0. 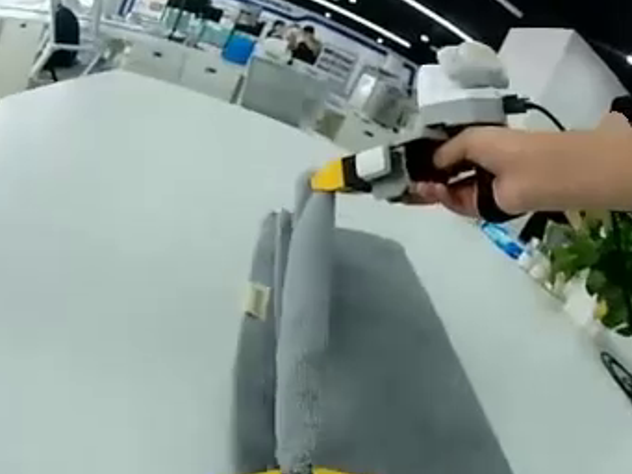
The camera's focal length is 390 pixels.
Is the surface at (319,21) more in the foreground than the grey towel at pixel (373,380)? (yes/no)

no

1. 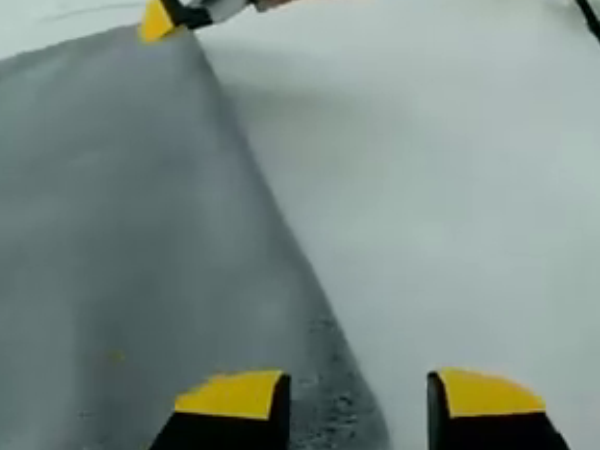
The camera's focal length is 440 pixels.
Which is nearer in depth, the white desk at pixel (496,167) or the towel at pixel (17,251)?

towel

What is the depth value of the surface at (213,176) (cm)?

22.7

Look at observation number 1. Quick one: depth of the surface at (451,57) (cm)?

36.0

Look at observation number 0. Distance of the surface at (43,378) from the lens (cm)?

14.7

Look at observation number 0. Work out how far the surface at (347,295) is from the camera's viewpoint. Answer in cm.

32.9

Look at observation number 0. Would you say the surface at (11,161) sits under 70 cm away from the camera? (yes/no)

yes

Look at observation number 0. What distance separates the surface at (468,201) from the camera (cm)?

29.0

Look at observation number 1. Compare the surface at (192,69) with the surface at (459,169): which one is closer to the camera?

surface at (459,169)

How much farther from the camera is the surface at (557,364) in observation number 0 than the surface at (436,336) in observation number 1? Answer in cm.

30.9

